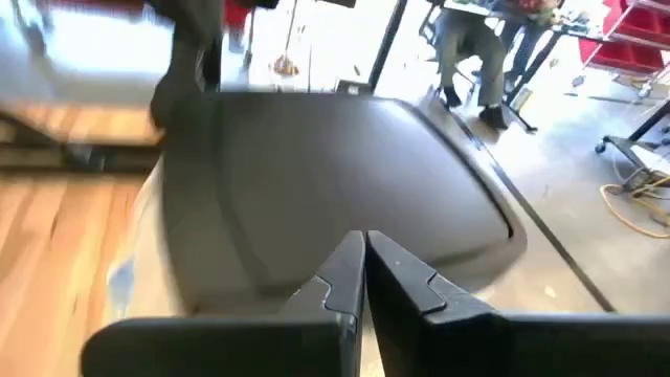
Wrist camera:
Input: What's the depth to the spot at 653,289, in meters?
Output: 1.809 meters
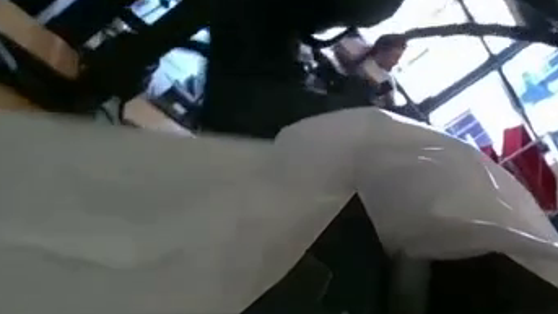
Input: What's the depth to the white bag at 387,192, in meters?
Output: 0.096 meters
